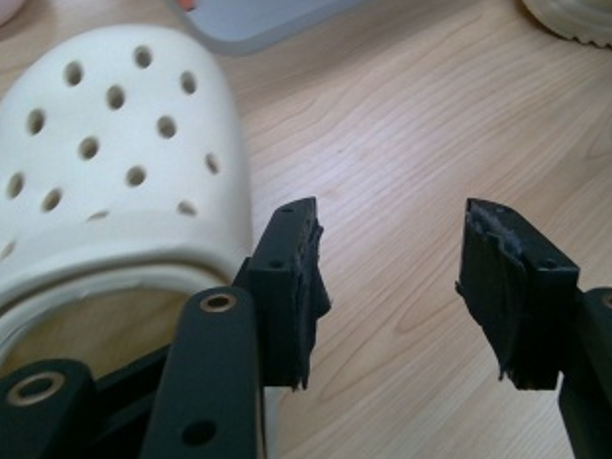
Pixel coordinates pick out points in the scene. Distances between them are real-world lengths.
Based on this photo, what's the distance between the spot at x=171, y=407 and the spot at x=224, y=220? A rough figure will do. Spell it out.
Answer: Ninety-six millimetres
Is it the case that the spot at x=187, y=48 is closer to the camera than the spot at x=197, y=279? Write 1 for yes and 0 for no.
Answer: 0
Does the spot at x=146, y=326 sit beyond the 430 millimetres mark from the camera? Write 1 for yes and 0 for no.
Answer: 0
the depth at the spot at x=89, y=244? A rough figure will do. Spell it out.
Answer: One hundred nine millimetres
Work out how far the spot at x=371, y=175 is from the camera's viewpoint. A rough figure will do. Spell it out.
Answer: Two hundred thirty-seven millimetres
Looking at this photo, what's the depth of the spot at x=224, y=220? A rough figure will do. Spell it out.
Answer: One hundred forty-six millimetres
